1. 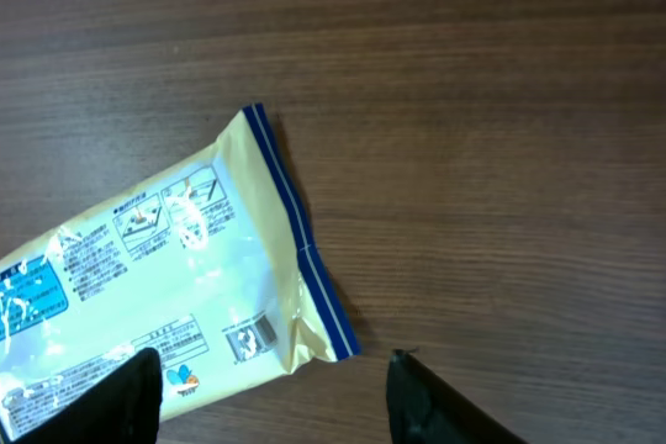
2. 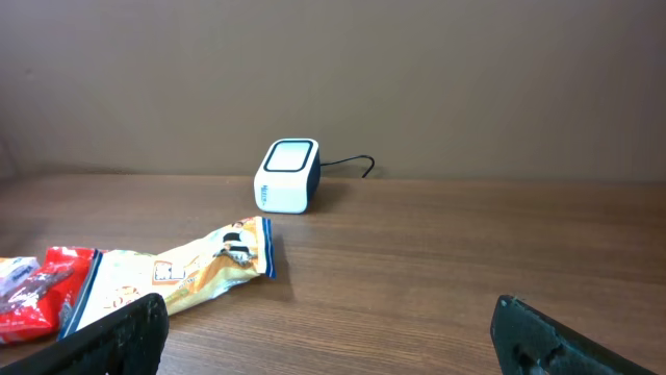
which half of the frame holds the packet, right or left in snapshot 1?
left

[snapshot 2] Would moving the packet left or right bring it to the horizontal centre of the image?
right

